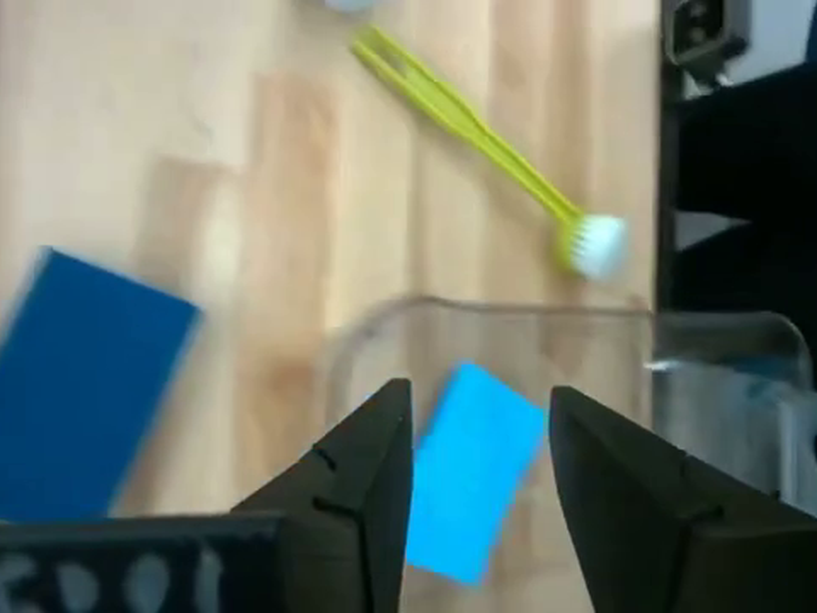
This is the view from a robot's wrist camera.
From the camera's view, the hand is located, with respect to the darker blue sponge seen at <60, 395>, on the right.
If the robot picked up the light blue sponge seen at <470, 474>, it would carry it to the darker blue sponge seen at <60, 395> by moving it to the left in the frame.
